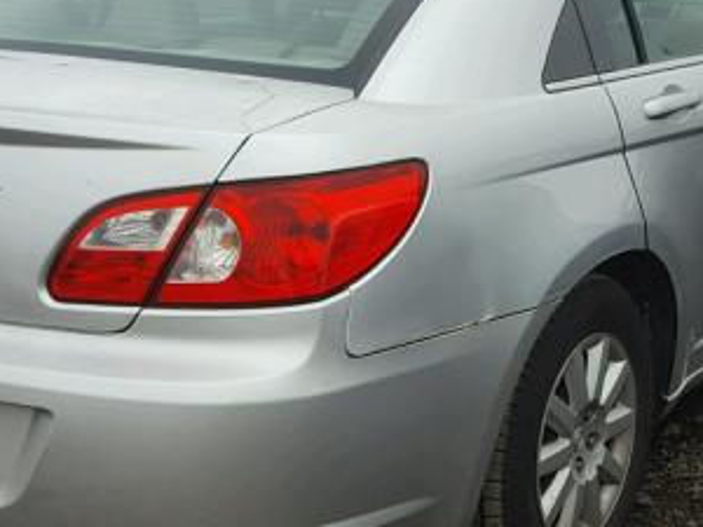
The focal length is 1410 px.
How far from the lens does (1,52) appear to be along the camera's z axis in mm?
3122

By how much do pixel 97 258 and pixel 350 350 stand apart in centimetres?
46

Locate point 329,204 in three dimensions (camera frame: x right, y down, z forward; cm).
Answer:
(-4, -10, 243)

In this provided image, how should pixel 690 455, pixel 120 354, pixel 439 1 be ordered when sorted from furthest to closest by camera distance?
pixel 690 455 → pixel 439 1 → pixel 120 354

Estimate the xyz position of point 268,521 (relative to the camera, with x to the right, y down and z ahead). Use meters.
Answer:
(-0.14, 0.45, 2.43)

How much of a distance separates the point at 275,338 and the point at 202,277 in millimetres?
162

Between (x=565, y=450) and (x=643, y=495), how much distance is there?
762 millimetres

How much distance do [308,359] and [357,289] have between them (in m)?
0.15

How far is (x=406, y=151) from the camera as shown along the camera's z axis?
255 centimetres

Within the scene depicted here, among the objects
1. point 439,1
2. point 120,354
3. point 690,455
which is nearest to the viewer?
point 120,354

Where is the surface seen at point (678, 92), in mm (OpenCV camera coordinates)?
(773, -404, 3341)

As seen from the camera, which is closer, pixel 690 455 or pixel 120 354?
pixel 120 354

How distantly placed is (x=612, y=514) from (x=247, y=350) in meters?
1.22

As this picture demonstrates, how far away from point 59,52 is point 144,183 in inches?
30.9

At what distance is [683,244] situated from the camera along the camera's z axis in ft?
10.9

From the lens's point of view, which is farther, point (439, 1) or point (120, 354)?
point (439, 1)

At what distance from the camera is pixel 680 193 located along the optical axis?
3.30 metres

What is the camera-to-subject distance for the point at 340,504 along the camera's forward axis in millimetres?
2495

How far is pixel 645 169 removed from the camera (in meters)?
3.16

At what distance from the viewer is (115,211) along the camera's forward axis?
2.42 metres

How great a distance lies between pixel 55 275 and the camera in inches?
96.7

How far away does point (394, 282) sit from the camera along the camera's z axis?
2.47 m
